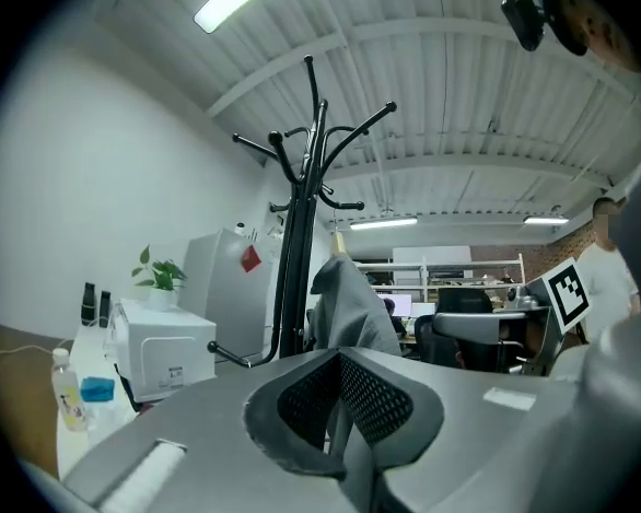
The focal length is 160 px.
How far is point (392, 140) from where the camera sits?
4.943ft

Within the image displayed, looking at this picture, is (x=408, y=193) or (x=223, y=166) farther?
(x=408, y=193)

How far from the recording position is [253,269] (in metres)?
1.143

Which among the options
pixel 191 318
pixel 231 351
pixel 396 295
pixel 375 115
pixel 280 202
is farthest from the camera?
pixel 396 295

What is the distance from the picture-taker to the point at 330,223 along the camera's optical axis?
12.209 ft

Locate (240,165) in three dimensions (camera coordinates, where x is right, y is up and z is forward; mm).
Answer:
(-888, 993, 1595)

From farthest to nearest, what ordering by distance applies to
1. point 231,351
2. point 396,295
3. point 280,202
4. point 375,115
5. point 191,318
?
point 396,295 → point 280,202 → point 231,351 → point 191,318 → point 375,115

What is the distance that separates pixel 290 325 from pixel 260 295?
1045 mm

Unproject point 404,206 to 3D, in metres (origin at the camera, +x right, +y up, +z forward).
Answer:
(1.520, 0.933, 2.732)

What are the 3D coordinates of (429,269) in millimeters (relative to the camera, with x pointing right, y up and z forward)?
(2024, -241, 2702)

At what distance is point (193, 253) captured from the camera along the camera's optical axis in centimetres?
107.7

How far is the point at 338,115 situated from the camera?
53.79 inches

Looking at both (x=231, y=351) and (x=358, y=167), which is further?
(x=358, y=167)

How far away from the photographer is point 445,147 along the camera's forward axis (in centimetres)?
140.7

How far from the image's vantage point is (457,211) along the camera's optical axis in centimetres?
251.3

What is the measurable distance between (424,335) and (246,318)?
3.538 ft

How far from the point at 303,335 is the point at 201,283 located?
0.959 metres

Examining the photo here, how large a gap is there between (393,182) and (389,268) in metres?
1.584

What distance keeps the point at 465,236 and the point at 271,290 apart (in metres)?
3.790

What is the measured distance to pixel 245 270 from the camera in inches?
42.65

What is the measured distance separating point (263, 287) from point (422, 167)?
83.39 inches

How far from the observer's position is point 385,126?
4.555 feet

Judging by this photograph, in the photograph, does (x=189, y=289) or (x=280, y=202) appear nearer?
(x=189, y=289)
